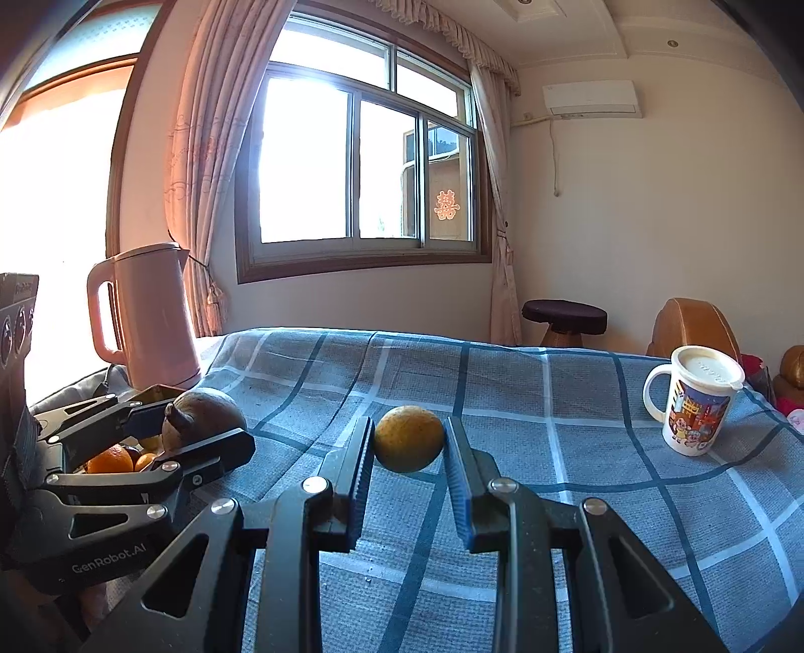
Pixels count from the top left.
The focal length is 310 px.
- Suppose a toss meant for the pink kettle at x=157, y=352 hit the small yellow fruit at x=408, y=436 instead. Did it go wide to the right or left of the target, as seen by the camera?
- right
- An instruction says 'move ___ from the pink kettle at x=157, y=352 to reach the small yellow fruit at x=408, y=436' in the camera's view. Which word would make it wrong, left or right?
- left
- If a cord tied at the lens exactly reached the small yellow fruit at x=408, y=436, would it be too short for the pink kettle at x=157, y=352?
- yes
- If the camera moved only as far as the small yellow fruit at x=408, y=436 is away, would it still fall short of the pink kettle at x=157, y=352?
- yes
